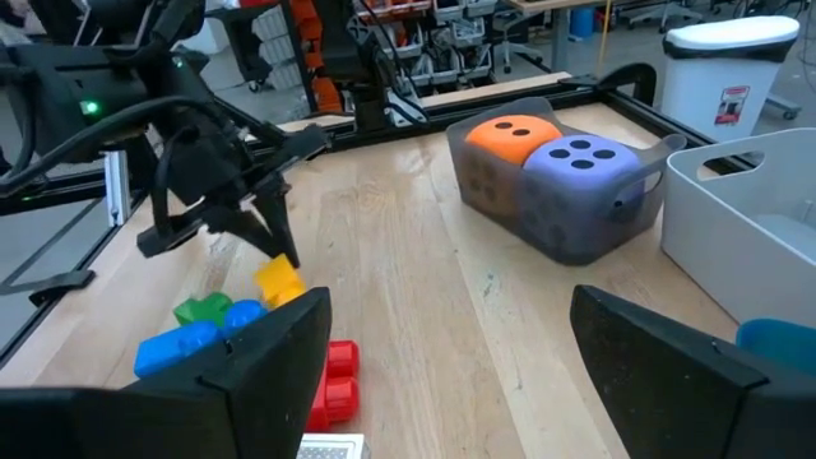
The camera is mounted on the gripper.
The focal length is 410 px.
1. For 'the gripper does not have the small green brick at (x=208, y=310) on its ___ side' to be accurate in the camera view, which word goes in the blank, left or right?
right
2. Seen from the wrist camera, if a straight sideways move brings the gripper against the small green brick at (x=208, y=310), which side of the small green brick at (x=208, y=310), right or left, gets touched?
right
3. If a tool sits on the left side of the blue brick at (x=168, y=348) in the camera's view and pushes it sideways, will the blue brick at (x=168, y=348) move away from the gripper?
no
4. To grab the blue brick at (x=168, y=348), should the operator jog the gripper to the right or left, as seen in the camera image?
left
